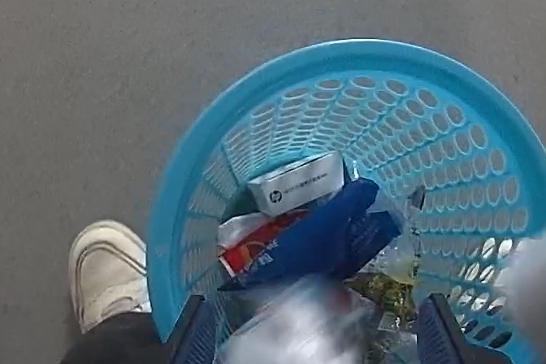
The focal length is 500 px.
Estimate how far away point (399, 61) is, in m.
0.30
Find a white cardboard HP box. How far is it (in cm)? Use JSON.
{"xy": [288, 187], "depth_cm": 42.7}
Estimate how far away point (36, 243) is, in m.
0.47
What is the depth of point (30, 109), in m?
0.48
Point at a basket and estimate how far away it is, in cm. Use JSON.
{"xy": [409, 117], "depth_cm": 38.3}
